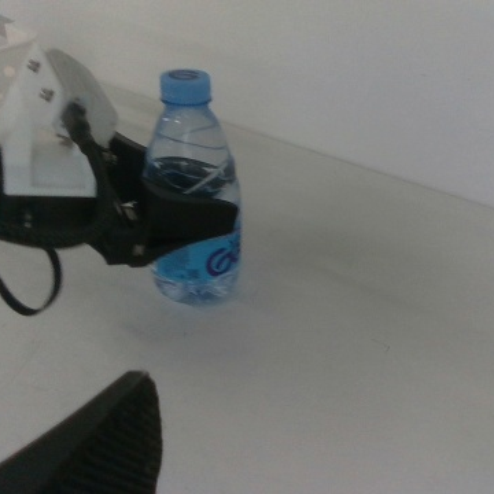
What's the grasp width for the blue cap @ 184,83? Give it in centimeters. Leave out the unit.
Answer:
2.9
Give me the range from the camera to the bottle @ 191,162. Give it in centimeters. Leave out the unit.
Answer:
39.5
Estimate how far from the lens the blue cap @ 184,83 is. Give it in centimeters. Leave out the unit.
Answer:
38.3
